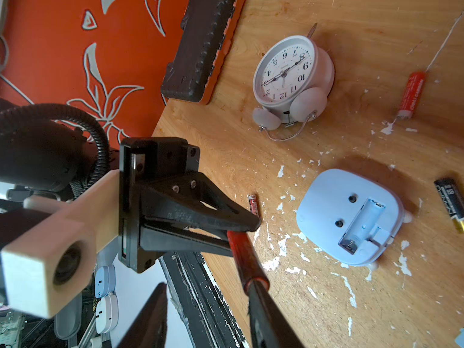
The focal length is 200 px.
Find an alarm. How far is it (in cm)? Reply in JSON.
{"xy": [346, 216], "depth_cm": 22.6}
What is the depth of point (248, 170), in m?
0.38
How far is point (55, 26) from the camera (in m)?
0.50
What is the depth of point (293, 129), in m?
0.33
